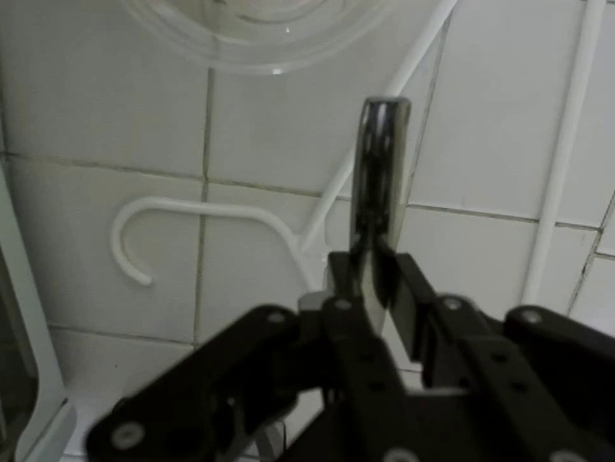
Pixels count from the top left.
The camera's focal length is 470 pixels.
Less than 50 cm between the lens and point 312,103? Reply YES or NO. YES
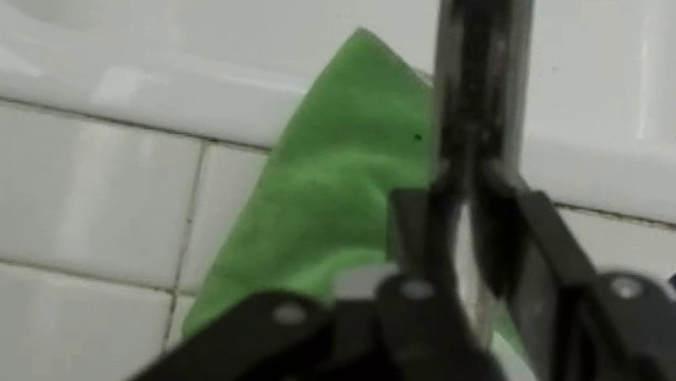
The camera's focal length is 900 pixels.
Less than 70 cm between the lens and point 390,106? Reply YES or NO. YES
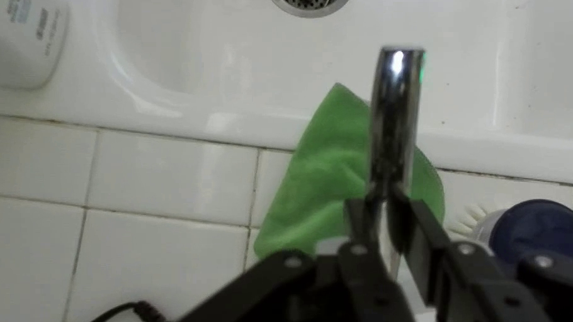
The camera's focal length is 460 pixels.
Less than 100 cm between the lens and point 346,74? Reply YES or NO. YES
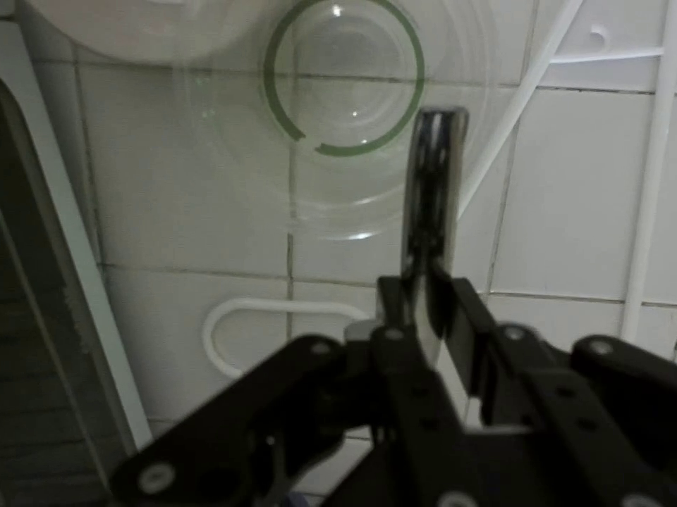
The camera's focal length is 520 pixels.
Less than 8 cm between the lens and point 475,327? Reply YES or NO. NO
